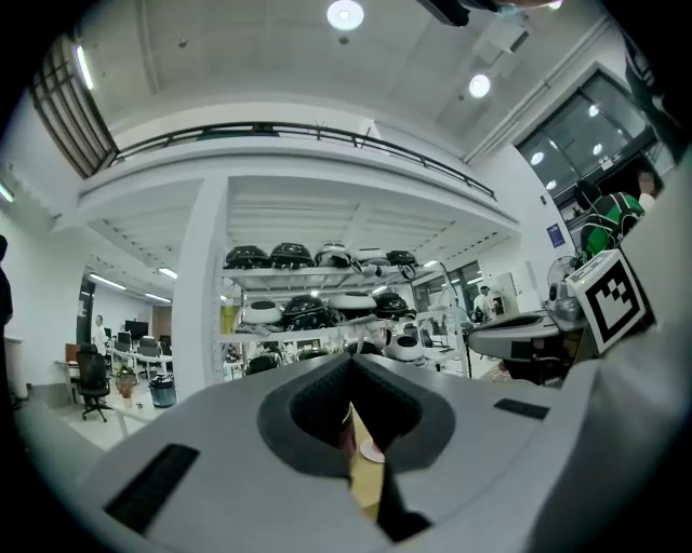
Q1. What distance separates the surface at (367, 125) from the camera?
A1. about 2.61 meters

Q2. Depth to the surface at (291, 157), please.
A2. about 1.24 meters

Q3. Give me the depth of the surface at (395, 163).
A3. about 1.50 meters

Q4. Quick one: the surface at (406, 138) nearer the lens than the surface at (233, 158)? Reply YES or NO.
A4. NO

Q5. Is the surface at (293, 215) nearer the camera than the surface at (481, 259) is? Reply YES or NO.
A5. YES

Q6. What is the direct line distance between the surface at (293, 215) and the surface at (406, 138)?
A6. about 2.96 meters

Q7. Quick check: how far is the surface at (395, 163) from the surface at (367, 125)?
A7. about 2.15 meters

